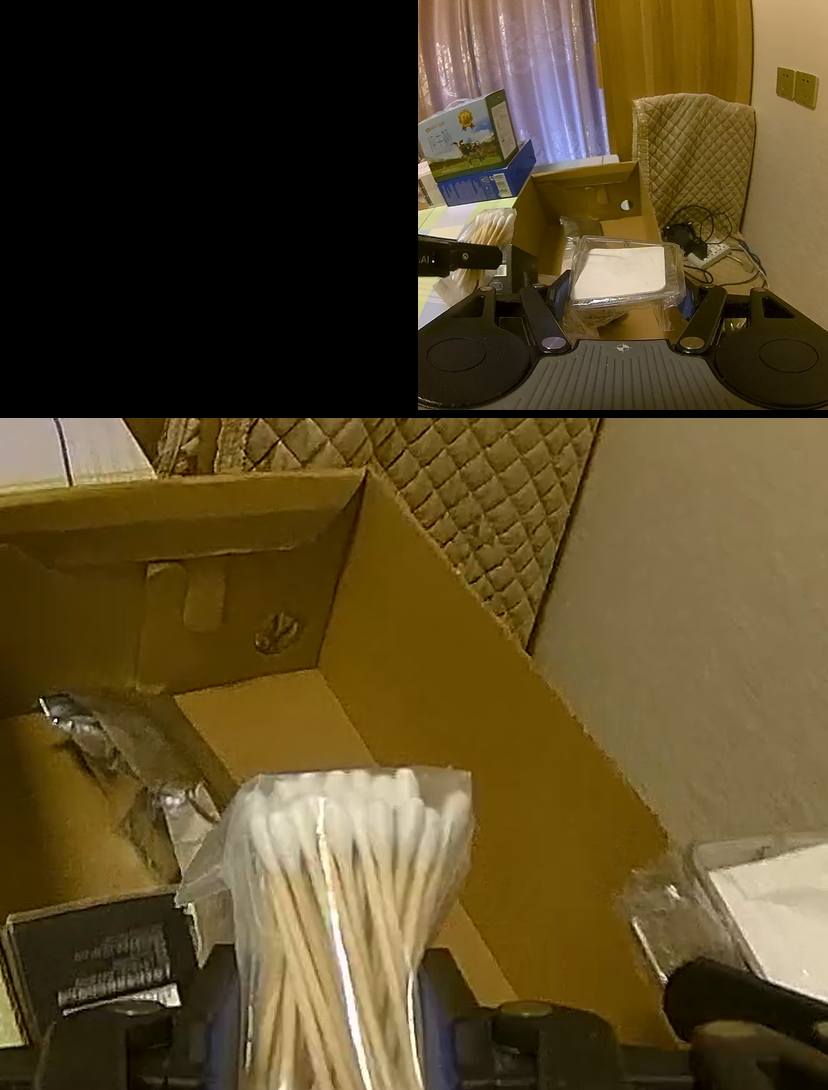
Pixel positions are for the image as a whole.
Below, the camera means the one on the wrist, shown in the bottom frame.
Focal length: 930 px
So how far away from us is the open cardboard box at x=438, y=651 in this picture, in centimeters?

approximately 41.3cm

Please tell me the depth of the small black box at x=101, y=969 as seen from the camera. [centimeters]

approximately 20.6cm

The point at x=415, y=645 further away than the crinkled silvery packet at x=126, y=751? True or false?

true

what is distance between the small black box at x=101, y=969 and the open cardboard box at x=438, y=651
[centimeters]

approximately 24.3cm

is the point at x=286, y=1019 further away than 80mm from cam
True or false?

true

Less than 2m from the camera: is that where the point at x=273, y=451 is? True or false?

true

